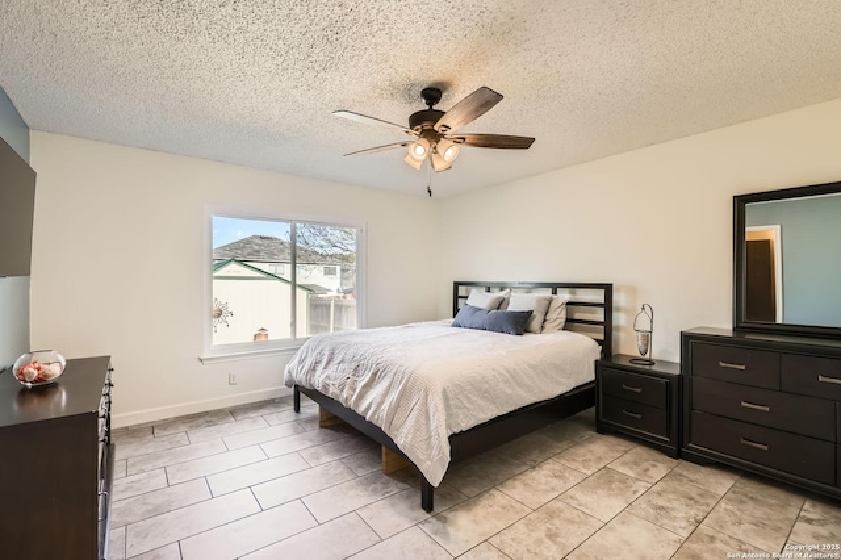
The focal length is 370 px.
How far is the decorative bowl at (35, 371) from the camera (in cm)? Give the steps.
Edges: (12, 372), (66, 362)
Real size ≈ 27.7 cm
Apparent size = sqrt((66 - 12)^2 + (372 - 362)^2) = 55 px
Distance from the camera = focal length * real size / apparent size = 370 * 27.7 / 55 = 186.3 cm
